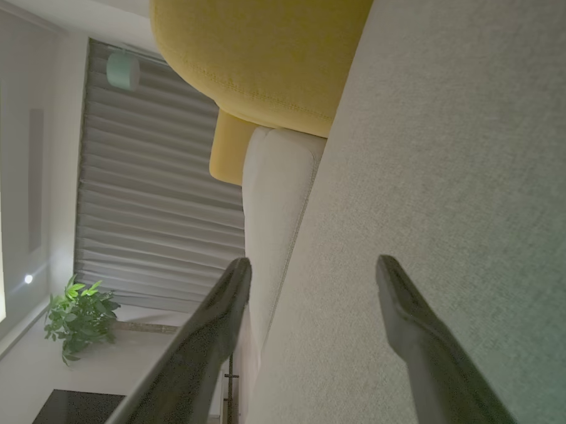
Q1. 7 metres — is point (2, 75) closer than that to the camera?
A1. Yep.

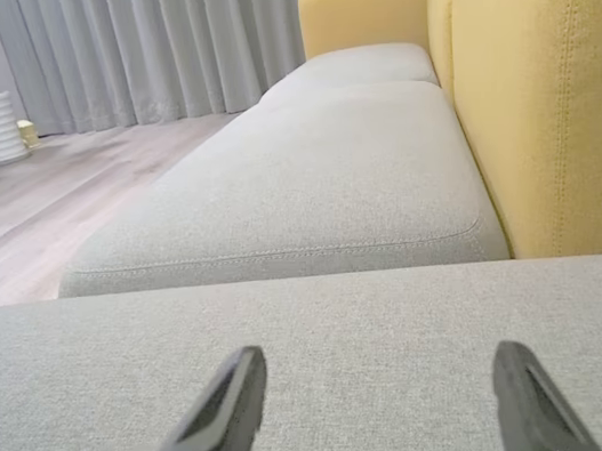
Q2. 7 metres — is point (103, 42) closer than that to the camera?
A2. Yep.

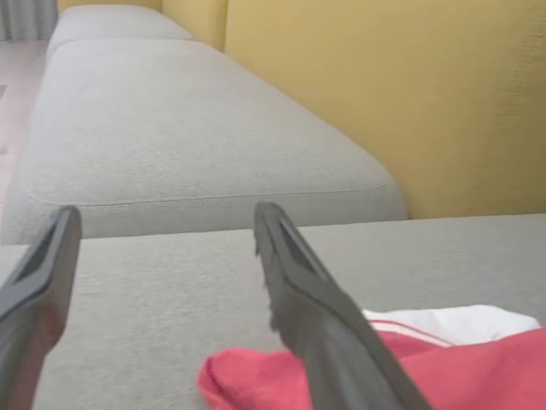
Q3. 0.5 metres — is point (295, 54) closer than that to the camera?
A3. Nope.

